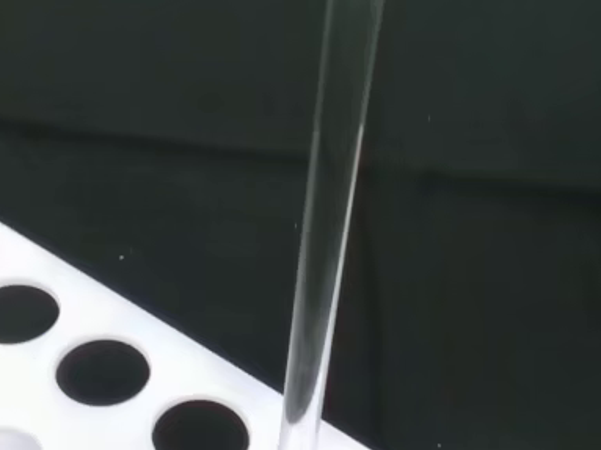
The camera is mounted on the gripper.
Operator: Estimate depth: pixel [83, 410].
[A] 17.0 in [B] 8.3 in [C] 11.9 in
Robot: B
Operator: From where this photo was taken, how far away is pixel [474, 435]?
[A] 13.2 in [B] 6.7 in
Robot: A
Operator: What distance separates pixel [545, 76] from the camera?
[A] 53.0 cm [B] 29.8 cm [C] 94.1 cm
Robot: A
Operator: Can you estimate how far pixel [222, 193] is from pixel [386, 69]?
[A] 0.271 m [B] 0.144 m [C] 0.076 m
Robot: B
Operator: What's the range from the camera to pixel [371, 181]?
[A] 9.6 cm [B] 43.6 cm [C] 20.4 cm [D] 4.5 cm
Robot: B
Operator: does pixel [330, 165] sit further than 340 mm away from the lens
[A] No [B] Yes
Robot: A
